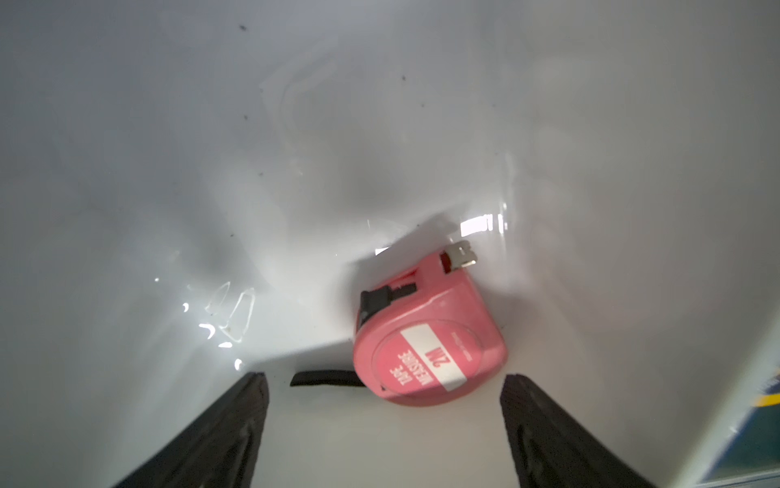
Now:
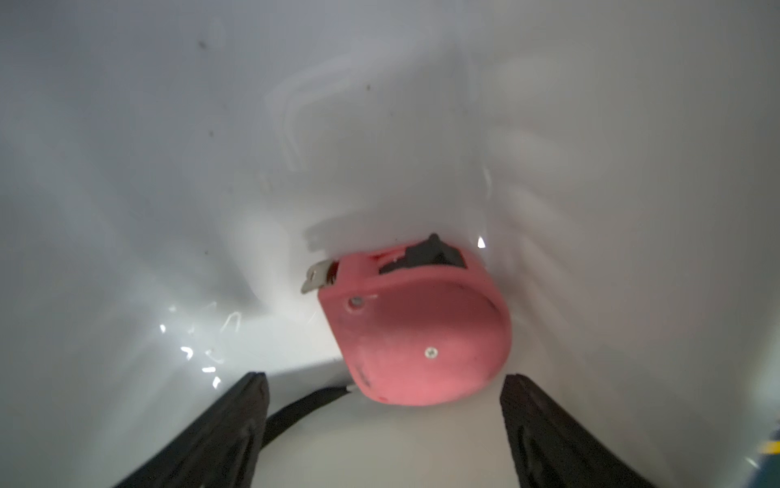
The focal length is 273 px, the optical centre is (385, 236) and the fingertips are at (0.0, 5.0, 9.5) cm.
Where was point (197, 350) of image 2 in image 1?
[217, 328]
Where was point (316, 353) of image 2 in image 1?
[324, 336]
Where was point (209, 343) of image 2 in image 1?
[226, 321]
